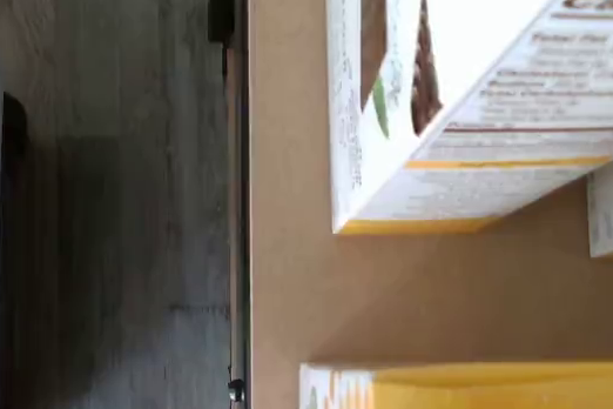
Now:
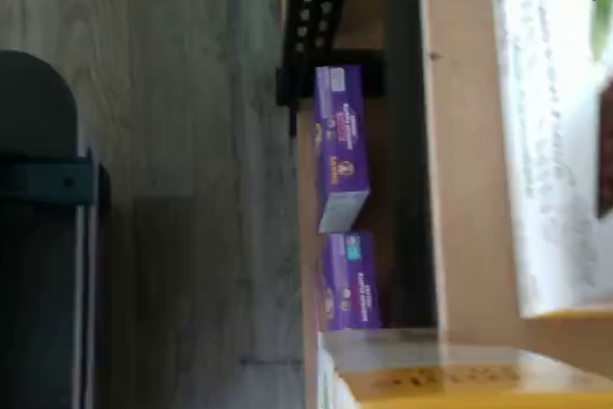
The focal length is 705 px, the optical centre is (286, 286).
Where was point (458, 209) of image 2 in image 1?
[271, 117]
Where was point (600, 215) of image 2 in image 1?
[362, 107]
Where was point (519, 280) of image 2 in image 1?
[332, 193]
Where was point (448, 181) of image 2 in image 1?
[261, 86]
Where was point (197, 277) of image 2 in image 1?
[124, 221]
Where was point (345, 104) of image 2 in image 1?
hidden
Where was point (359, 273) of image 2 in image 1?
hidden
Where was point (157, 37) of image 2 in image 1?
out of view
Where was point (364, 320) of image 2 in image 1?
hidden
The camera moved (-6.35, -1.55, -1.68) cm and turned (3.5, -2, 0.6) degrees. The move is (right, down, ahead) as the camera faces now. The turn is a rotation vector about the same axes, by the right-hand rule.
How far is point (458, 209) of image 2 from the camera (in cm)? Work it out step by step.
Match in image 1: (271, 117)
Lens distortion: small
Without the rotation = (271, 117) rotated by (-3.5, 2, -0.6) degrees = (294, 162)
Parallax in x = 294 − 458 = -164 px
Pixels from centre = 294 − 286 = 8 px
Depth = (focal length × move right − pixels from centre × move ahead) / parallax = (705 × (-6.35) − 8 × (-1.68)) / (-164) = (-4476.75 − (-13.44)) / (-164) = -4463.31 / (-164) = 27.2 cm
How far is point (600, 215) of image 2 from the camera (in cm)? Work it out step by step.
Match in image 1: (362, 107)
Lens distortion: small
Without the rotation = (362, 107) rotated by (-3.5, 2, -0.6) degrees = (384, 151)
Parallax in x = 384 − 600 = -216 px
Pixels from centre = 384 − 286 = 98 px
Depth = (focal length × move right − pixels from centre × move ahead) / parallax = (705 × (-6.35) − 98 × (-1.68)) / (-216) = (-4476.75 − (-164.64)) / (-216) = -4312.11 / (-216) = 20.0 cm
